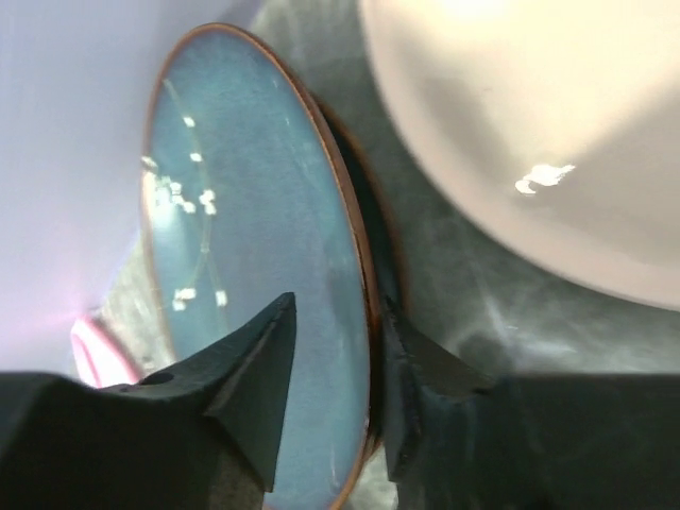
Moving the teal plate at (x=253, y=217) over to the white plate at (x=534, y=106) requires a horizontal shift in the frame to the right.
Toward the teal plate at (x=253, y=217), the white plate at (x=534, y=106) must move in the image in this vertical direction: down.
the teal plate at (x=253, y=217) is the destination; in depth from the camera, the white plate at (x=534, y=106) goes farther
